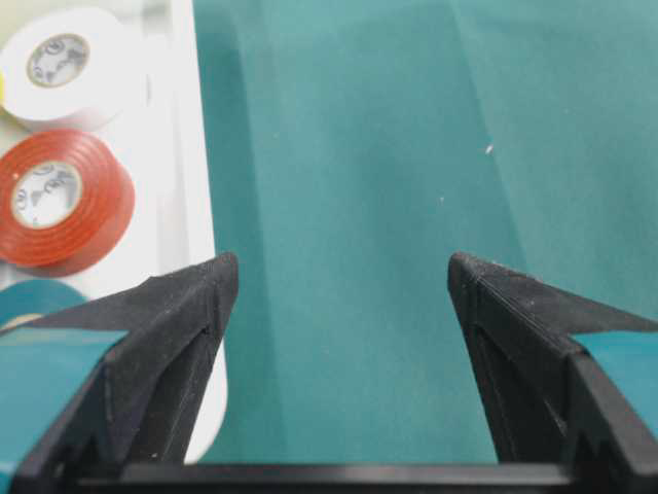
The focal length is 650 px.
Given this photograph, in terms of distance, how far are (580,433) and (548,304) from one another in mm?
29

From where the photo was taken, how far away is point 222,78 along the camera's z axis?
1.176 ft

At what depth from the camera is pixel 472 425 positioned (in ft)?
0.88

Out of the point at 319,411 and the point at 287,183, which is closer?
the point at 319,411

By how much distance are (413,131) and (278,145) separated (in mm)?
69

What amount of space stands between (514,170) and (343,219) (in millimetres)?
84

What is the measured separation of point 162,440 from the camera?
0.412 feet

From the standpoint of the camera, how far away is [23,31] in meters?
0.37

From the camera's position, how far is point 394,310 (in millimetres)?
292

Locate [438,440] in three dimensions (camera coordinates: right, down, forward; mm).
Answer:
(49, 81, 268)

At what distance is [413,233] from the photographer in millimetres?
306

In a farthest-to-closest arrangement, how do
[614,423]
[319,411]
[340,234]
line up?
[340,234]
[319,411]
[614,423]

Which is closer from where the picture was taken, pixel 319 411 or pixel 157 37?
pixel 319 411

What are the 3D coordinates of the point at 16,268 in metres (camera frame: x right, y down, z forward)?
(-0.153, 0.013, 0.330)

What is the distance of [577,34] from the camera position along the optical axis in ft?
1.09

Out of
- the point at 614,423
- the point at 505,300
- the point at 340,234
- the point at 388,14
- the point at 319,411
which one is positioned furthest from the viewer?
the point at 388,14

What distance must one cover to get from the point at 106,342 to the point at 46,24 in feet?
1.06

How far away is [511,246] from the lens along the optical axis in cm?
29.5

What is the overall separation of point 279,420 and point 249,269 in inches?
2.85

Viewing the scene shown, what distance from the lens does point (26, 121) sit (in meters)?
0.34

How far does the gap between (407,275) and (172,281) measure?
0.18 metres

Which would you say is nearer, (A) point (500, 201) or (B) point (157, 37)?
(A) point (500, 201)

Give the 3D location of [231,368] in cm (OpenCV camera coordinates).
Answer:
(-3.9, 5.6, 29.3)
